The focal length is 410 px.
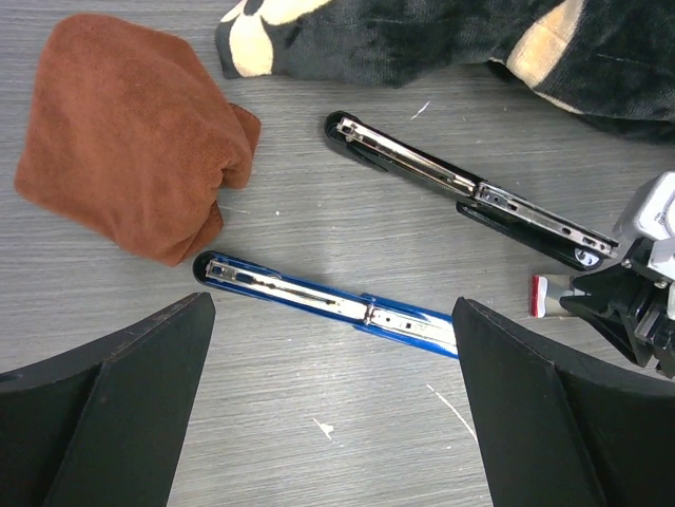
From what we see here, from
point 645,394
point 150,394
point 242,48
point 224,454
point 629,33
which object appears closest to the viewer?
point 645,394

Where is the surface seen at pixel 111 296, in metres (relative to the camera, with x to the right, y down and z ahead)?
(-0.181, 0.033, 0.329)

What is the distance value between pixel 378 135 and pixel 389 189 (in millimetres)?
50

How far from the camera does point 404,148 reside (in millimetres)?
343

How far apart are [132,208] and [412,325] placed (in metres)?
0.232

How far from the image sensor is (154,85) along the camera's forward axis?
0.259 m

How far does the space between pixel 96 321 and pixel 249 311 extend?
120 millimetres

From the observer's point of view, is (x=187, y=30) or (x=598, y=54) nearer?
(x=598, y=54)

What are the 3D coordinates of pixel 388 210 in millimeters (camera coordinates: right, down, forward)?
(45, -39, 367)

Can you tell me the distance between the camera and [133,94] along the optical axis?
0.256m

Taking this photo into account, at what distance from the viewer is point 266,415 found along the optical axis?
0.345 m

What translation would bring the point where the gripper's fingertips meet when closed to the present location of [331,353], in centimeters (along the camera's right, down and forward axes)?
(-0.3, 6.7, 20.6)

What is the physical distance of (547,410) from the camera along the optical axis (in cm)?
8.3

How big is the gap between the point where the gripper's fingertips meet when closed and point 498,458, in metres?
0.071

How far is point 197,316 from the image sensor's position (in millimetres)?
133

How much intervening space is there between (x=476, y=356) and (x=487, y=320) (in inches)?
0.58

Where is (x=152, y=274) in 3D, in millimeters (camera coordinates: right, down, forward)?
(-150, 15, 335)

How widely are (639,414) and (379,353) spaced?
0.309m

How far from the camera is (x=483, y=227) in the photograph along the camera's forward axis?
1.248 feet

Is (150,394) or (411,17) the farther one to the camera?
(411,17)

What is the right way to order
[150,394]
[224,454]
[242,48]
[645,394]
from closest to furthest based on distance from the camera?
1. [645,394]
2. [150,394]
3. [242,48]
4. [224,454]

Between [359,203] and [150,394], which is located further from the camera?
[359,203]

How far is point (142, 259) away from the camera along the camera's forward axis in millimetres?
334

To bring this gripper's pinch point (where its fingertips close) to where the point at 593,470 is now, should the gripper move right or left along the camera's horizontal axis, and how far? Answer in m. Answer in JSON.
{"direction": "right", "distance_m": 0.046}

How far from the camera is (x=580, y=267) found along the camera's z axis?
0.386m

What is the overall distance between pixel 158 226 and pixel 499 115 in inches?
12.34

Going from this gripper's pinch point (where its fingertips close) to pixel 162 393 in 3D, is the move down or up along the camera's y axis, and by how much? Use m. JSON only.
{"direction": "down", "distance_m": 0.019}
